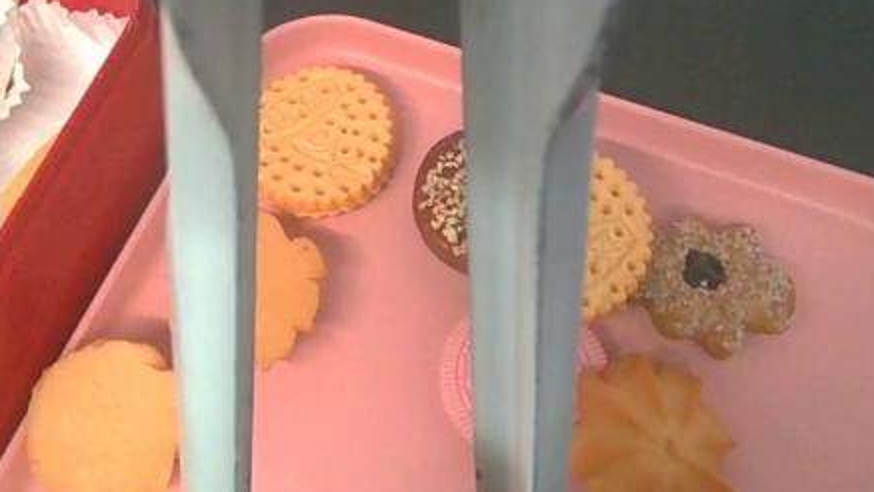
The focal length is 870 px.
Q1. How much is the width of the flower-shaped cookie at x=715, y=295 in cm? Number only.
A1. 3.8

Q2. Quick one: depth of the flower-shaped cookie at x=715, y=295 in cm? Number only.
A2. 22.8

Q3. Find the depth of the pink tray. (in cm) Number only.
A3. 22.0

